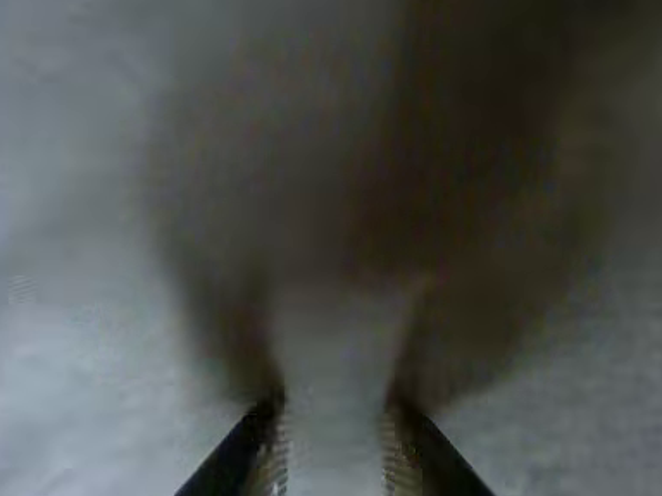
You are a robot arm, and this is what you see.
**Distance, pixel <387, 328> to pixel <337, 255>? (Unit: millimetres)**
approximately 15 mm

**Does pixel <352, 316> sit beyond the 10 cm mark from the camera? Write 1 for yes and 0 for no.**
0

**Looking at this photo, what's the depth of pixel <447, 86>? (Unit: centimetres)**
approximately 6.2 cm

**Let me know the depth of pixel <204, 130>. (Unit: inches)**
approximately 2.8 in

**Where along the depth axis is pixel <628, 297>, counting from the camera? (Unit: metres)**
approximately 0.076 m

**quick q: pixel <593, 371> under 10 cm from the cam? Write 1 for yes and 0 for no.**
1

